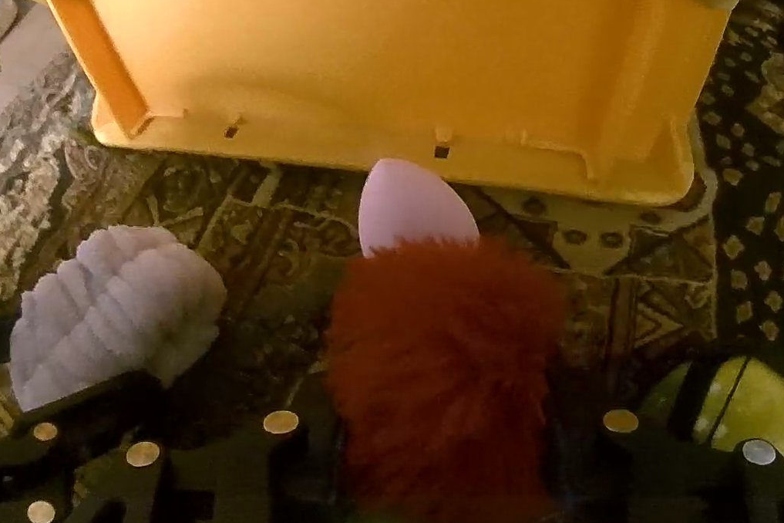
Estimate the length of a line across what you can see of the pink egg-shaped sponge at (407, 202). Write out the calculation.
Actual size ≈ 3.0 cm
Opposite edges: (358, 210), (458, 195)
Size in pixels = sqrt((458 - 358)^2 + (210 - 195)^2) = 101 px
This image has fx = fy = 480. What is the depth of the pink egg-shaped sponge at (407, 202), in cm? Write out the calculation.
Depth = focal length * actual size / size in pixels = 480 * 3.0 / 101 = 14.3 cm
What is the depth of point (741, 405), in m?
0.102
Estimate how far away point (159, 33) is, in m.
0.156
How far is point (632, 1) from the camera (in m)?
0.115
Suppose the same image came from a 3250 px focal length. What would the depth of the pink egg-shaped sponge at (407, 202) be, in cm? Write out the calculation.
Depth = focal length * actual size / size in pixels = 3250 * 3.0 / 101 = 96.5 cm
